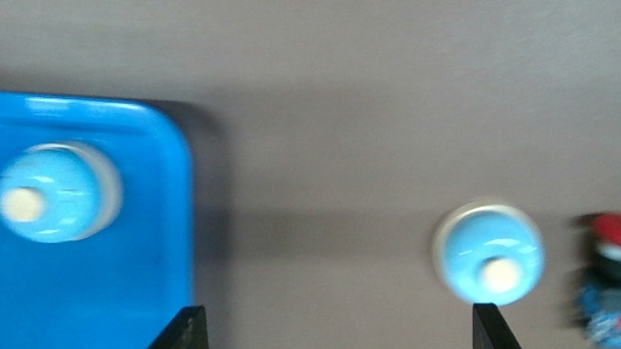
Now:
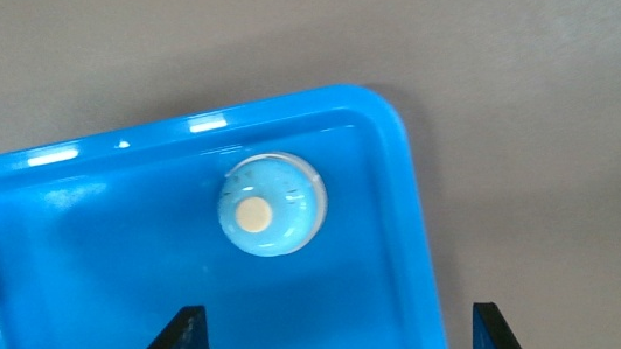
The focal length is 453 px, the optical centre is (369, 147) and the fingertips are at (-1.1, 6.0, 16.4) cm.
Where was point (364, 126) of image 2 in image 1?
[161, 142]
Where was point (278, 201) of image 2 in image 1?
[51, 197]
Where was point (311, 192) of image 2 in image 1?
[97, 189]
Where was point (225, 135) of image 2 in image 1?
[19, 118]
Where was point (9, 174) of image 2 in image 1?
out of view
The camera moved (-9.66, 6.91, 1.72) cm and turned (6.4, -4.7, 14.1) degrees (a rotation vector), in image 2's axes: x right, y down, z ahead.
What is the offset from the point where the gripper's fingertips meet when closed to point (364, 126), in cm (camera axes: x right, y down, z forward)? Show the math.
Match in image 1: (161, 142)
Lens distortion: small
Without the rotation = (161, 142) rotated by (-6.4, 4.7, -14.1) degrees = (213, 237)
Shift in x = 213 - 364 = -151 px
Pixels from centre = 213 - 369 = -156 px
Depth = (focal length · move right - pixels from centre · move ahead) / shift = (453 · (-9.66) - (-156) · 1.72) / (-151) = (-4375.98 - (-268.32)) / (-151) = -4107.66 / (-151) = 27.2 cm
Right of the camera = (x - centre x) · depth / focal length = (364 - 369) · 27.2 / 453 = -0.3 cm
Down from the camera = (y - centre y) · depth / focal length = (126 - 147) · 27.2 / 453 = -1.3 cm
From the fingertips = (right, down, depth) - fingertips = (-0.3, -1.3, 27.2) - (-1.1, 6.0, 16.4) = (0.8, -7.3, 10.8) cm
Is that point where the fingertips would close? no
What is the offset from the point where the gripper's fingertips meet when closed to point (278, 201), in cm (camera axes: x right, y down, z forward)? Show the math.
Match in image 1: (51, 197)
Lens distortion: small
Without the rotation = (51, 197) rotated by (-6.4, 4.7, -14.1) degrees = (122, 315)
Shift in x = 122 - 278 = -156 px
Pixels from centre = 122 - 369 = -247 px
Depth = (focal length · move right - pixels from centre · move ahead) / shift = (453 · (-9.66) - (-247) · 1.72) / (-156) = (-4375.98 - (-424.84)) / (-156) = -3951.14 / (-156) = 25.3 cm
Right of the camera = (x - centre x) · depth / focal length = (278 - 369) · 25.3 / 453 = -5.1 cm
Down from the camera = (y - centre y) · depth / focal length = (201 - 147) · 25.3 / 453 = 3.0 cm
From the fingertips = (right, down, depth) - fingertips = (-5.1, 3.0, 25.3) - (-1.1, 6.0, 16.4) = (-4.0, -3.0, 8.9) cm
Is that point where the fingertips would close? no
